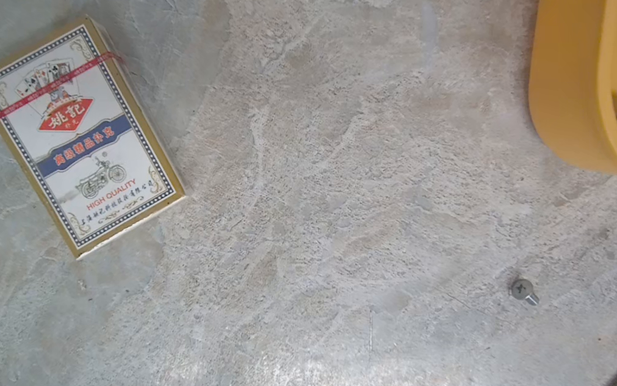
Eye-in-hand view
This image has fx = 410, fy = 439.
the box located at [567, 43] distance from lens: 178 mm
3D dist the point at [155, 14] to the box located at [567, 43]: 191 mm
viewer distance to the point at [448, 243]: 226 mm
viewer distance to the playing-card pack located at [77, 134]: 182 mm
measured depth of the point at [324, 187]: 215 mm
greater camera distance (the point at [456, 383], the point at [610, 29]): the point at [456, 383]
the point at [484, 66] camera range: 215 mm
